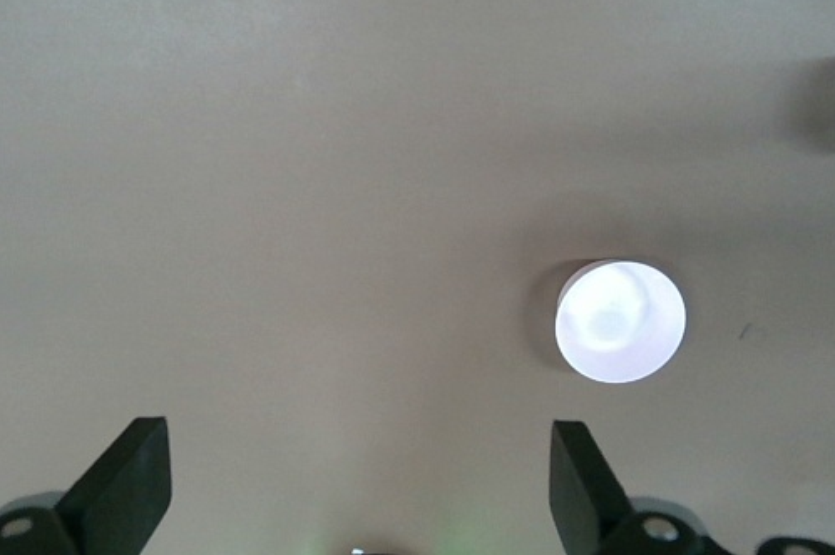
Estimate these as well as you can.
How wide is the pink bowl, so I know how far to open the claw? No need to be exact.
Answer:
Around 12 cm across.
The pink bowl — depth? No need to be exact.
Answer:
The pink bowl sits about 63 cm away.
